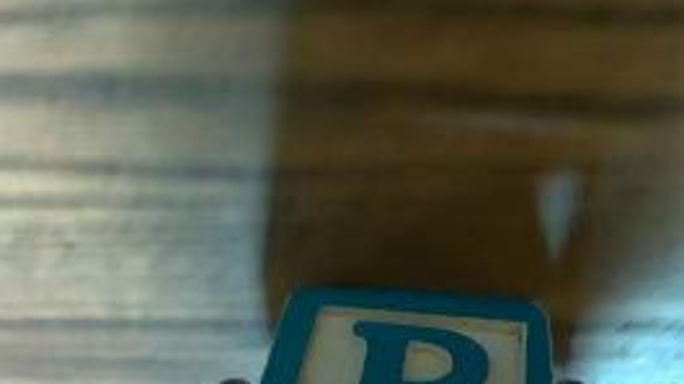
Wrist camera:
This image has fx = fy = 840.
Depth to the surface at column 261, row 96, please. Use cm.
Depth: 8.9 cm.
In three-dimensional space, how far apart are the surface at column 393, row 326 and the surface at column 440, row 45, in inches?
About 1.2 in.
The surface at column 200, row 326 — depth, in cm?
Its depth is about 10.9 cm.
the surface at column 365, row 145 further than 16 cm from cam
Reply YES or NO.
NO
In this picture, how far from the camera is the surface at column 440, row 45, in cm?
8.1 cm from the camera.
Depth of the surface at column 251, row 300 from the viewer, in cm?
10.5 cm or so.
